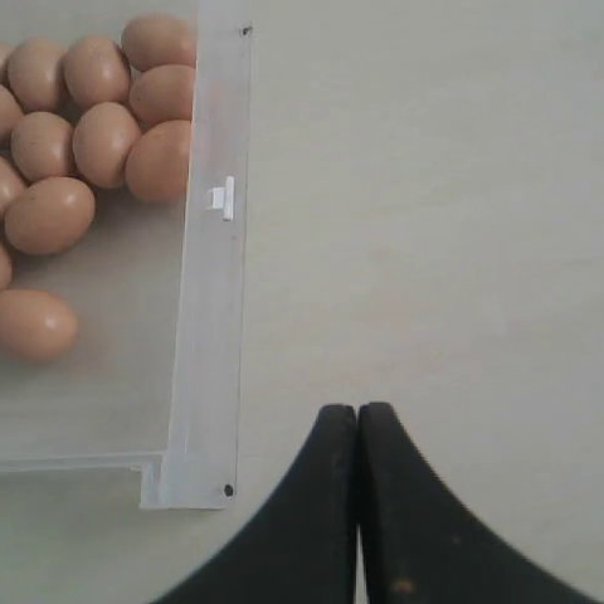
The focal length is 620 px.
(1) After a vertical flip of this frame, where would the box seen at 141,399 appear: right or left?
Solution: left
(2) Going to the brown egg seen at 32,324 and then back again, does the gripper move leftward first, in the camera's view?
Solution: yes
